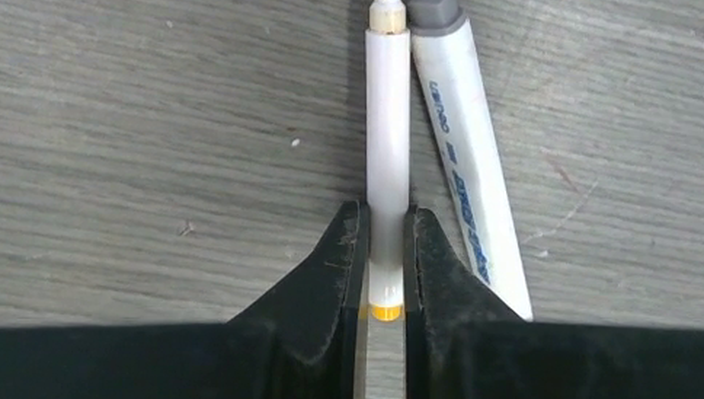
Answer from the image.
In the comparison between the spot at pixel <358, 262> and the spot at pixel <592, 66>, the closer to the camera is the spot at pixel <358, 262>.
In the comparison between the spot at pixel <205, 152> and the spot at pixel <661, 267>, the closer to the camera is the spot at pixel <205, 152>.
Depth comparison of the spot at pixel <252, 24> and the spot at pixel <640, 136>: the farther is the spot at pixel <640, 136>.
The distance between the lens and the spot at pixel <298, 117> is 0.140 metres.
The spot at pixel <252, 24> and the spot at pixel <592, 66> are 0.077 metres apart.
